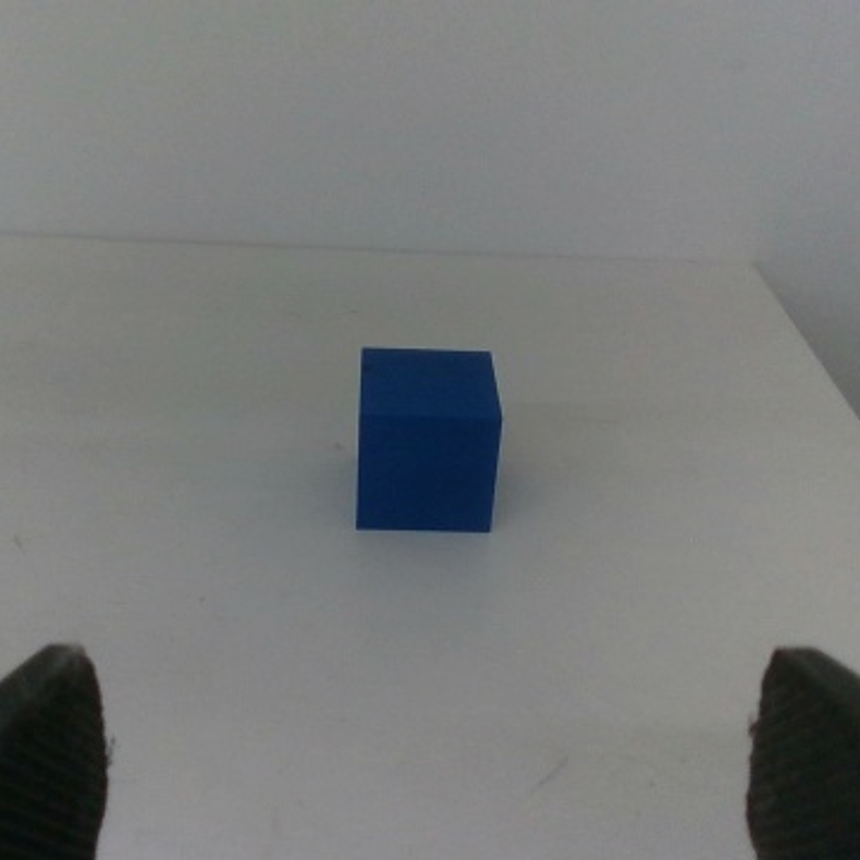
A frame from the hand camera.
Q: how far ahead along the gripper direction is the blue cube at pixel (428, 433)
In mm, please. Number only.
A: 255
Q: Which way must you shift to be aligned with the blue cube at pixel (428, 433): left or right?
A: right
